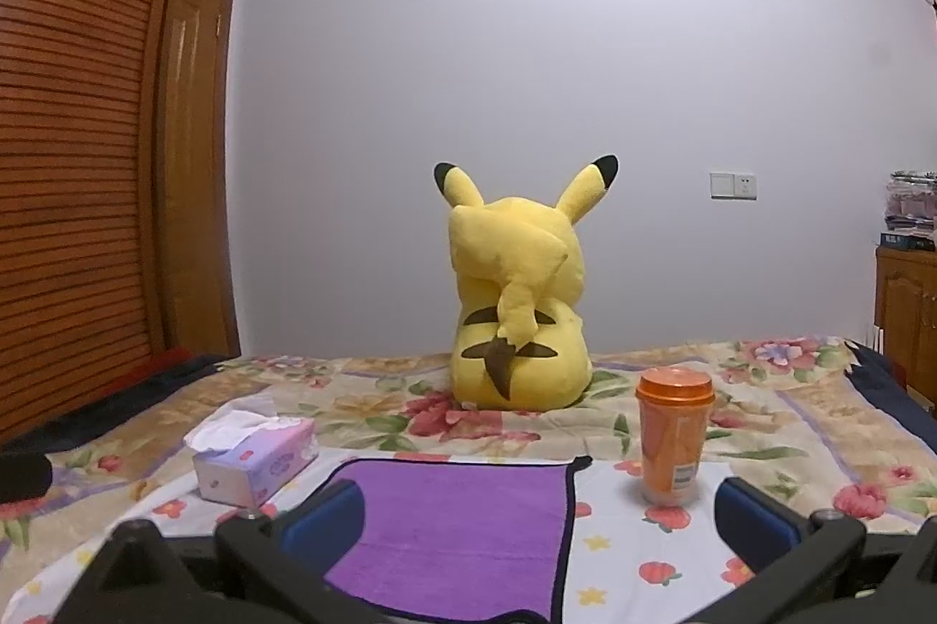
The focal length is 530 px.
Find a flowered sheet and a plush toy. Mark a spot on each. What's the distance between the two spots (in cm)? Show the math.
Flowered sheet: pixel (792, 426), depth ~ 73.3 cm
Plush toy: pixel (517, 261), depth ~ 79.0 cm
Offset across the image ~ 48.1 cm
Depth offset = 79.0 - 73.3 = 5.7 cm
Total distance = sqrt(offset across the image**2 + depth offset**2) = sqrt(48.1**2 + 5.7**2) = 48.4 cm
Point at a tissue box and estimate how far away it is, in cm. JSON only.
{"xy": [246, 475], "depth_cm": 49.4}
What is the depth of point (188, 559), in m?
0.075
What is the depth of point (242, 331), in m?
1.957
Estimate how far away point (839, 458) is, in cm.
62.9
